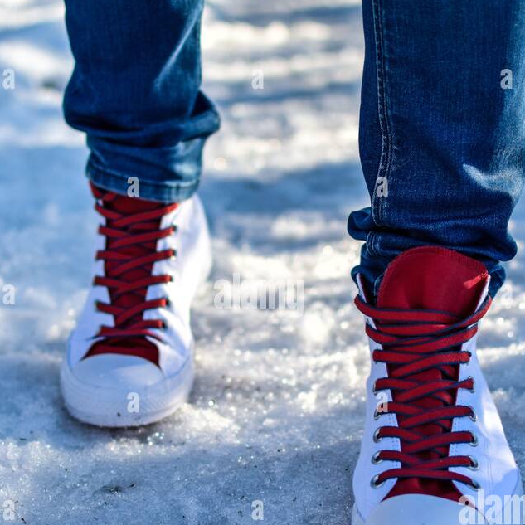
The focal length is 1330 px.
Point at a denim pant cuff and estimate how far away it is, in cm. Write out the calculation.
Position in the image: (143, 185)
Edges: (86, 174), (193, 193)
Size in the image = sqrt((193 - 86)**2 + (193 - 174)**2) = 109 px
Actual size ~ 7.9 cm
Distance from the camera = focal length * actual size / size in the image = 1330 * 7.9 / 109 = 96.4 cm
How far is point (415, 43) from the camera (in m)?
0.779
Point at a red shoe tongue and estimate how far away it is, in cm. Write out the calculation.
Position in the image: (432, 294)
Edges: (430, 494), (435, 246)
Size in the image = sqrt((435 - 430)**2 + (494 - 246)**2) = 248 px
Actual size ~ 15.4 cm
Distance from the camera = focal length * actual size / size in the image = 1330 * 15.4 / 248 = 82.6 cm
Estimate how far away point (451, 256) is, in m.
0.816
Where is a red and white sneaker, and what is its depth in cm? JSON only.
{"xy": [430, 434], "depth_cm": 82.6}
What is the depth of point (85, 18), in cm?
90.9
